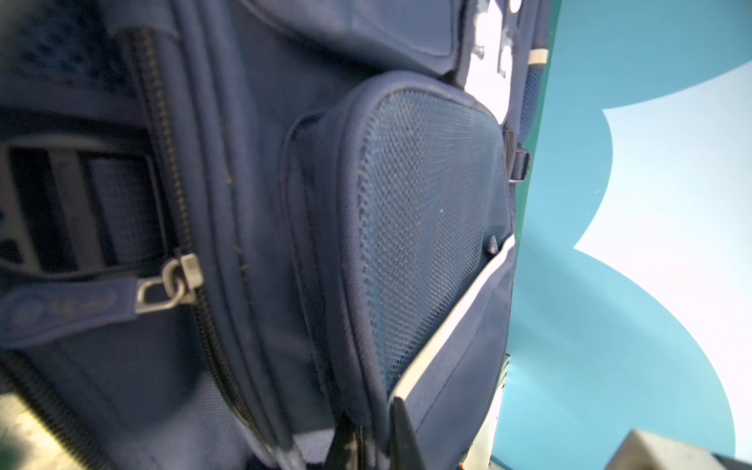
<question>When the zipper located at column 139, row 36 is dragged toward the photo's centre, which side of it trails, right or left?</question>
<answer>left</answer>
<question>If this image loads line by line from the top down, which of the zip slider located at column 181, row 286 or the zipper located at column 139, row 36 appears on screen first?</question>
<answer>the zipper</answer>
